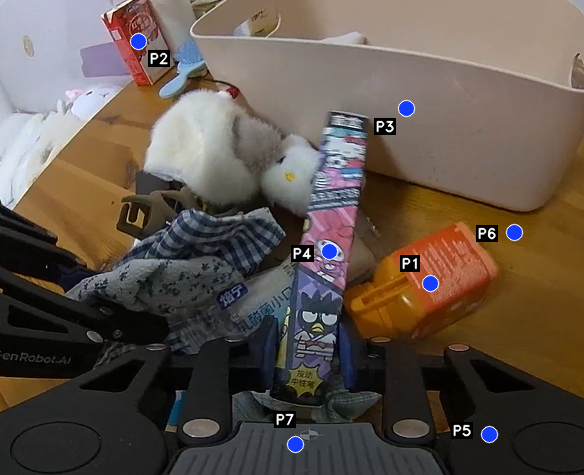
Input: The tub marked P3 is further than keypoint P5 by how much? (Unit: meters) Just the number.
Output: 0.124
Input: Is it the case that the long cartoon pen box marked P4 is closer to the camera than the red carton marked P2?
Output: yep
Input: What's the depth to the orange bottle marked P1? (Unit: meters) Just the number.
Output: 0.152
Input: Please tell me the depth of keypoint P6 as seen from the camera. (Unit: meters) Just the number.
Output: 0.199
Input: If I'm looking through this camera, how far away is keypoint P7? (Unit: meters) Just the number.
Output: 0.053
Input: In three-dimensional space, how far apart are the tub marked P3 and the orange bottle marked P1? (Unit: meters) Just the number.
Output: 0.092
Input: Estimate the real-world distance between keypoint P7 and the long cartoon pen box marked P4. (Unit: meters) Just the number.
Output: 0.090
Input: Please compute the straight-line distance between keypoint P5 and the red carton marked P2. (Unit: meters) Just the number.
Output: 0.511
